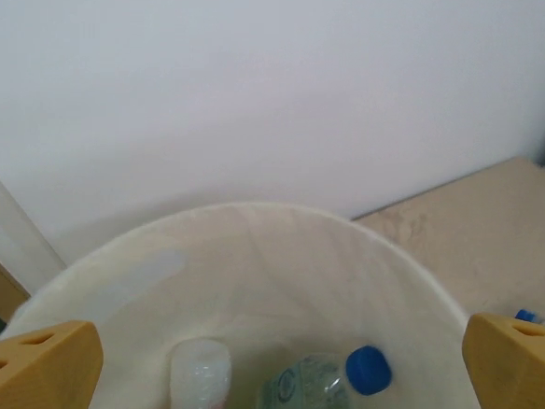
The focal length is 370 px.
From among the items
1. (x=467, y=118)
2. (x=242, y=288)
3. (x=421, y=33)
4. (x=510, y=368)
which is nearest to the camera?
(x=510, y=368)

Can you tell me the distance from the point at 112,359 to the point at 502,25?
25.35 inches

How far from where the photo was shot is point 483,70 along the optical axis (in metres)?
0.562

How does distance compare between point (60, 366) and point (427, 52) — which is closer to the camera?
point (60, 366)

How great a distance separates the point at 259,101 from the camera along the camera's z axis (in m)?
0.459

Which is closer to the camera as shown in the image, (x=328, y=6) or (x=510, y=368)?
(x=510, y=368)

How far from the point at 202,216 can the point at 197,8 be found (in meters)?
0.232

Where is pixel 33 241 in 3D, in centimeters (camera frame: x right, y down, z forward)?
(-30.9, 4.8, 46.8)

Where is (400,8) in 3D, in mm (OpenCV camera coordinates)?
(161, -245, 449)

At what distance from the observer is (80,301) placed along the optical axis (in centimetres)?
24.4

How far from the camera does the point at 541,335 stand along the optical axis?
0.075m

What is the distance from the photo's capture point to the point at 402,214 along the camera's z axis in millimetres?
655

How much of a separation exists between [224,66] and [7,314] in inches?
18.11

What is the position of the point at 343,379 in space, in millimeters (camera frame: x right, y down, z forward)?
(60, 146, 303)

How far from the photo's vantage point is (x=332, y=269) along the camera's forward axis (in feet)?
0.883

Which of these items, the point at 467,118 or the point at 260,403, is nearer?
the point at 260,403

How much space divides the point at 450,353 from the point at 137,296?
0.713 ft

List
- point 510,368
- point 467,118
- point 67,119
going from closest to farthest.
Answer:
point 510,368 < point 67,119 < point 467,118

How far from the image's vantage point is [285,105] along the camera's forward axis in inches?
18.70

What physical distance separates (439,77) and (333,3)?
22.2cm

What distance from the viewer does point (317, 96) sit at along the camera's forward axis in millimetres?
485

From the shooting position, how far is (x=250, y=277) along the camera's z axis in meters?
0.311

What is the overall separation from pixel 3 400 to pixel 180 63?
0.384m
